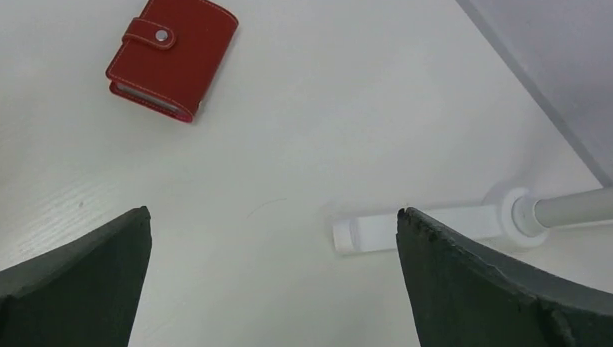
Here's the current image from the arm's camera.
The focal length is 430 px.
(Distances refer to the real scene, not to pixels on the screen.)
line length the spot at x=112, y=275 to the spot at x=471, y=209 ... 34.5 centimeters
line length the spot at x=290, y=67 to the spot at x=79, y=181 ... 20.5 centimeters
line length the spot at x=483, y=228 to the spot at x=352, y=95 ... 16.7 centimeters
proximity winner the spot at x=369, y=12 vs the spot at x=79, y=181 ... The spot at x=79, y=181
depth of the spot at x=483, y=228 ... 39.3 centimeters
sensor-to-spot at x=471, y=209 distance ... 39.5 centimeters
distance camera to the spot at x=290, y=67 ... 39.8 centimeters
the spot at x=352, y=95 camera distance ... 41.1 centimeters
